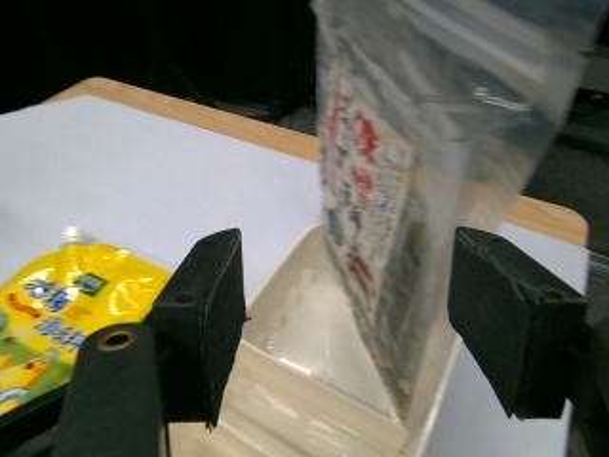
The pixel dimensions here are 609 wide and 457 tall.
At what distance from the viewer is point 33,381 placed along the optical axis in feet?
1.000

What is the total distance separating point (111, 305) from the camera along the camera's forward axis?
352 mm

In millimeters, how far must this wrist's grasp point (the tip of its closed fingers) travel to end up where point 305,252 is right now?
245

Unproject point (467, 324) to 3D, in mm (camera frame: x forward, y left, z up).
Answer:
(90, -36, -21)

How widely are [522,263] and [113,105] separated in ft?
2.193

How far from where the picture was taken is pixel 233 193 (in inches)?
18.68

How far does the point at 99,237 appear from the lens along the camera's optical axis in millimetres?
432

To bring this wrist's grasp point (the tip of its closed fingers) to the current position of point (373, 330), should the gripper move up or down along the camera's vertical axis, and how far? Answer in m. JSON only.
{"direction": "down", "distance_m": 0.055}

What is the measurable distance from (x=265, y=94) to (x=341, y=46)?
1.696 metres

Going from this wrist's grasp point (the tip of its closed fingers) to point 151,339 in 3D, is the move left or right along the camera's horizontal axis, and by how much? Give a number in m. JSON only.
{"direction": "left", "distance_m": 0.035}

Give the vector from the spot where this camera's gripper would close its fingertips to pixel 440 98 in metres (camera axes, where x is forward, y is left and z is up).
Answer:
(0.024, -0.034, 0.050)

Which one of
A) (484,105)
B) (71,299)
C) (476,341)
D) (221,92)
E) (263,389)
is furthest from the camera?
(221,92)

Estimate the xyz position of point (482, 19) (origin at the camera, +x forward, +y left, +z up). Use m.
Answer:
(0.110, -0.048, 0.056)

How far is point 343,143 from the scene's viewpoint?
0.753 feet

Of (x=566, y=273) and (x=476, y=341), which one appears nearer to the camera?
(x=476, y=341)

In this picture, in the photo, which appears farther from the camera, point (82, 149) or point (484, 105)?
point (82, 149)

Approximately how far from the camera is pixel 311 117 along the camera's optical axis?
183.8 centimetres

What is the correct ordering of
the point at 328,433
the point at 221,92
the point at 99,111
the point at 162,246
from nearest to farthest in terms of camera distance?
the point at 328,433 < the point at 162,246 < the point at 99,111 < the point at 221,92

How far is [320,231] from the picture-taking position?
0.362 metres

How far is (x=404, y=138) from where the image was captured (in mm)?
166

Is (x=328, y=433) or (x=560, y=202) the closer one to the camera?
(x=328, y=433)

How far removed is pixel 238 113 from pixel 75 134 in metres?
1.271

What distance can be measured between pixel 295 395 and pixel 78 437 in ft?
0.838

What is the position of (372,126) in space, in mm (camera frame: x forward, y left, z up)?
(193, -32, 47)

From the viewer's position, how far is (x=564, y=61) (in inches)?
3.60

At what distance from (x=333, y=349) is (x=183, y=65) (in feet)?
5.129

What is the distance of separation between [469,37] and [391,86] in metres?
0.051
